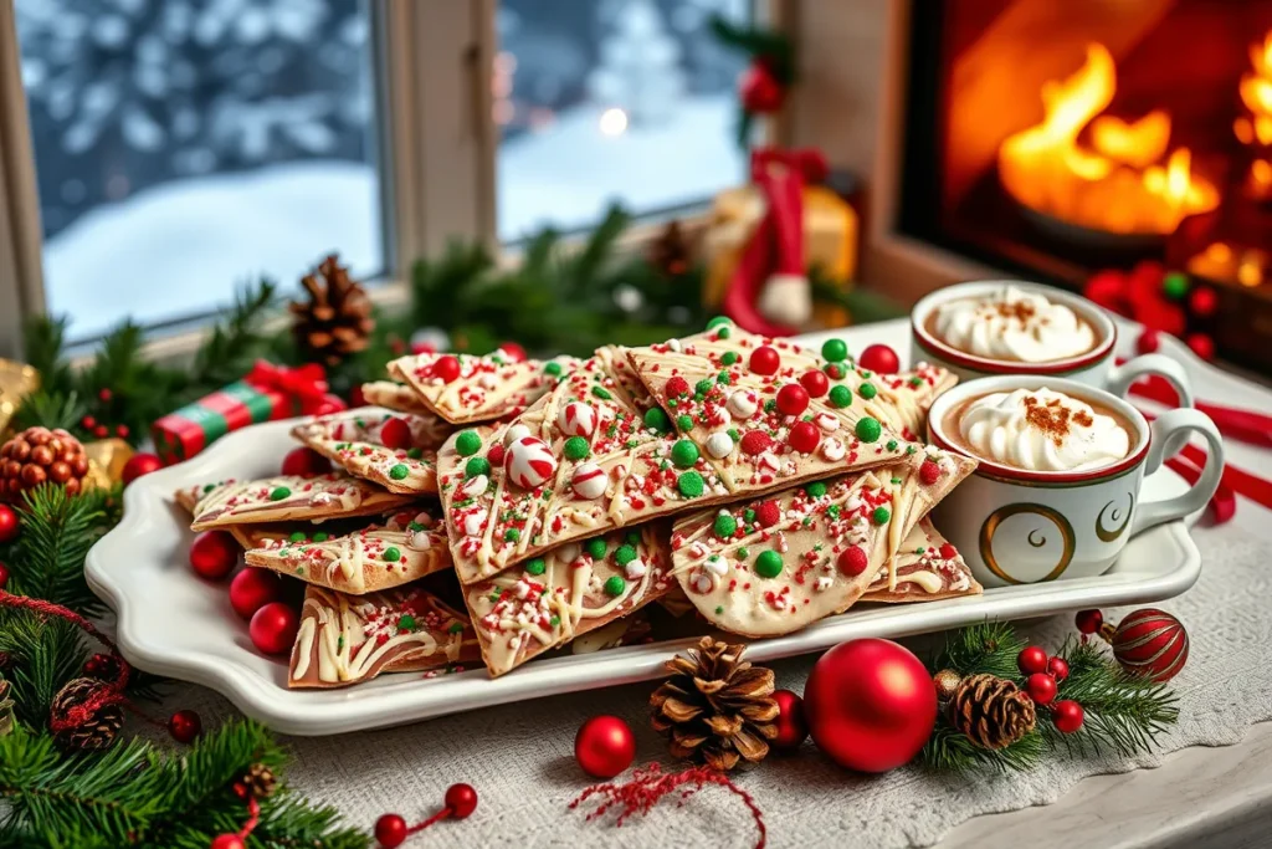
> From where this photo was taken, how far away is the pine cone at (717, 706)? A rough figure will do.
Roughly 81 centimetres
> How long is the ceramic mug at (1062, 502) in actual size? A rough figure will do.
Roughly 12 centimetres
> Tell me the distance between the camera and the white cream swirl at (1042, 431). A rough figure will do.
Roughly 86 centimetres
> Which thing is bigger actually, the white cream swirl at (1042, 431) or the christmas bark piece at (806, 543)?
The christmas bark piece
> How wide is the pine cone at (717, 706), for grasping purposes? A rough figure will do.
Roughly 5 centimetres
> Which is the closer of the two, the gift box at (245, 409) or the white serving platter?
The white serving platter
